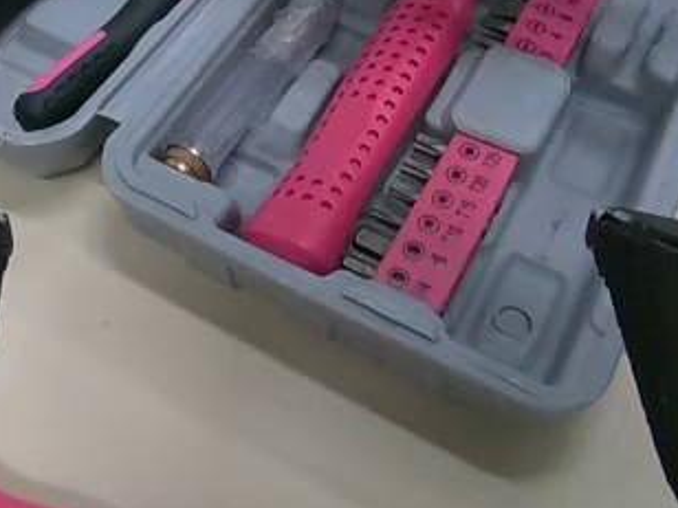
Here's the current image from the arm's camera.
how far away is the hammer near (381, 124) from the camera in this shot Approx. 20.2 centimeters.
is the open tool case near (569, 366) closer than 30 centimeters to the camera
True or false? True.
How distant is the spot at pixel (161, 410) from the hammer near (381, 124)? Approx. 8.2 centimeters.
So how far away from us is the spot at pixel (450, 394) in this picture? Approx. 18.4 centimeters.
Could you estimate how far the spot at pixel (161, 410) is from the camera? Approx. 18.9 centimeters.
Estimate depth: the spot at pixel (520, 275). Approx. 20.4 centimeters.
